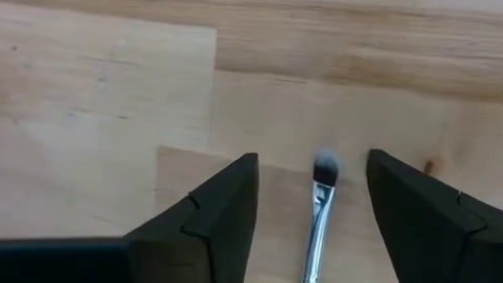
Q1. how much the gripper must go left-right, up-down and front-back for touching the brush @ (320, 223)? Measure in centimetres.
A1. 0.0 cm to the left; 1.8 cm down; 0.6 cm back

